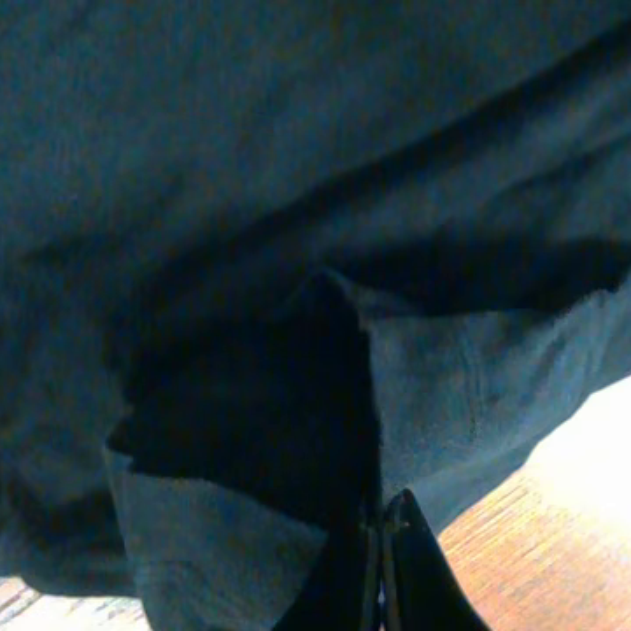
what's the side-to-side gap from the fingers to the black fabric at pixel 263,246
Report lengths in cm. Positive means right.
-3.4
Where does the black fabric at pixel 263,246 lie vertically with respect to the gripper's line of approach, according to the wrist camera, in cm? Count up as positive.
+1.9
Would a 10 cm advance of the TCP along its approach vector fall short of the black fabric at pixel 263,246?
no
